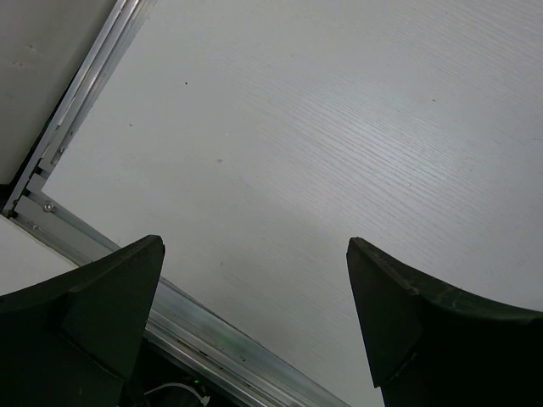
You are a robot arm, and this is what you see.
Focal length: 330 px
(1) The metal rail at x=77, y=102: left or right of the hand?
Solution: left
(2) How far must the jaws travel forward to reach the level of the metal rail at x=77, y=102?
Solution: roughly 26.6 cm
